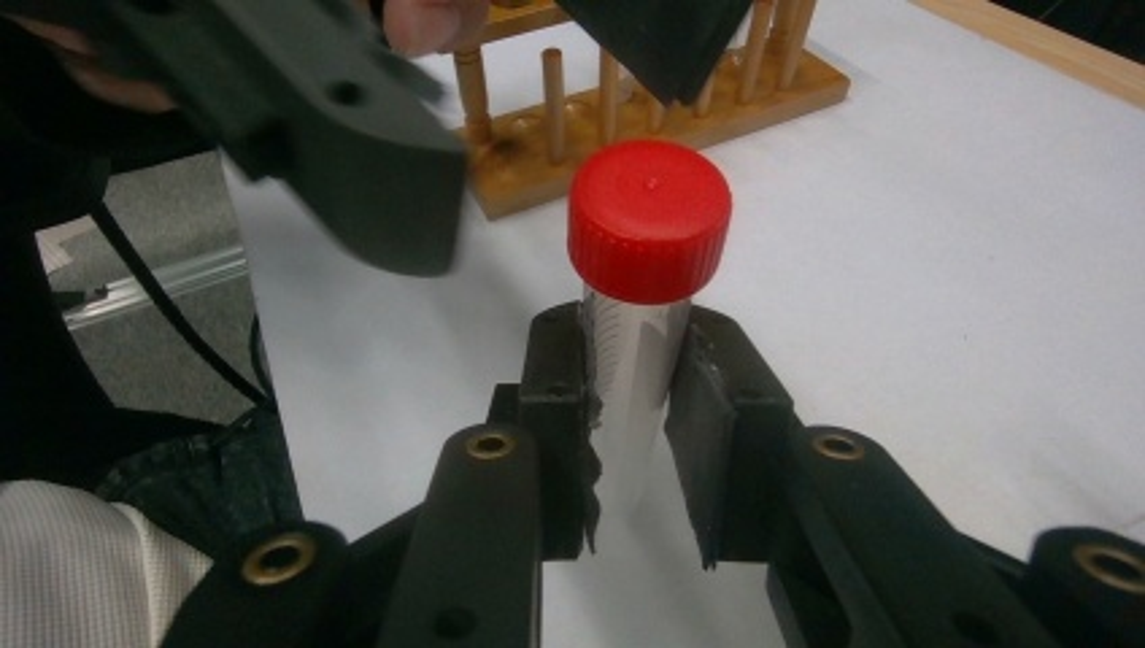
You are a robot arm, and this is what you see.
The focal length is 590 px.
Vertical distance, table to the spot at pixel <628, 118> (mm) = 17
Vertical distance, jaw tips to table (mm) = 112
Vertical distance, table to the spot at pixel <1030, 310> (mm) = 0
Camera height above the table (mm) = 204
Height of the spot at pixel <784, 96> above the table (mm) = 15
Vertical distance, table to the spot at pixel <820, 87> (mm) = 15
